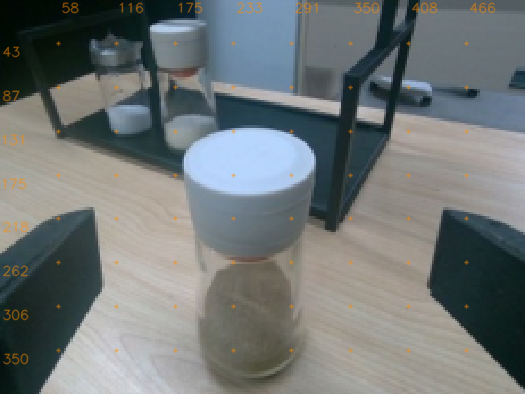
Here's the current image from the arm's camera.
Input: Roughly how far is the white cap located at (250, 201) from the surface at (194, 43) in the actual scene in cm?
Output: 26.5 cm
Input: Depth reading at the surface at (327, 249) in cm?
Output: 29.6 cm
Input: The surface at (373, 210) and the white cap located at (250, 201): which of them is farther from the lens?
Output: the surface at (373, 210)
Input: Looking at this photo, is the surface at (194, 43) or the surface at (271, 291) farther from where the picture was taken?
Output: the surface at (194, 43)
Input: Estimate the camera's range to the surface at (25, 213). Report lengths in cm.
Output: 34.3 cm
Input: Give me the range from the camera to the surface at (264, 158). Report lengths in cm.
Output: 14.8 cm
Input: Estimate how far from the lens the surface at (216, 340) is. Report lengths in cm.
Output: 19.2 cm
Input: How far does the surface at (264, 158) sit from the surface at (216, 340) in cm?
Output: 10.7 cm
